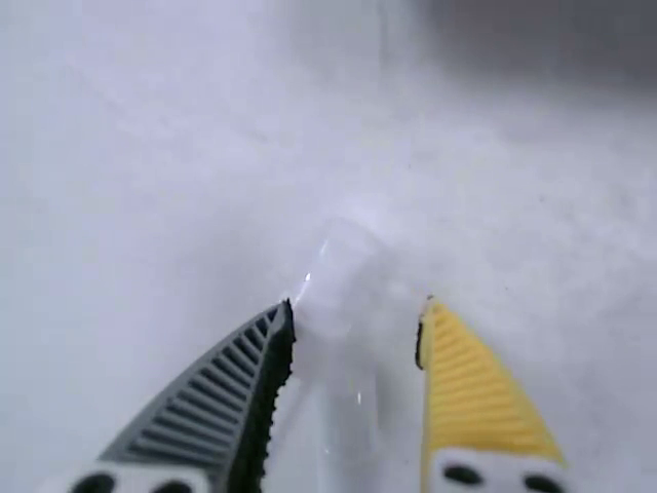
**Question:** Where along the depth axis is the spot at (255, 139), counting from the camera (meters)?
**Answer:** 0.118 meters

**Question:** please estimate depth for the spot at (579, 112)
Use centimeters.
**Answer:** 10.0 centimeters

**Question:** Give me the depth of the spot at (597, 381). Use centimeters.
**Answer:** 12.1 centimeters

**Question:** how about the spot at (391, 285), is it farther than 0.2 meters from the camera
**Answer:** no

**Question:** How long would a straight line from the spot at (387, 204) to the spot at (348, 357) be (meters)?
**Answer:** 0.048 meters

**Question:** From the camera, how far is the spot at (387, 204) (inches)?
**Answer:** 4.6 inches

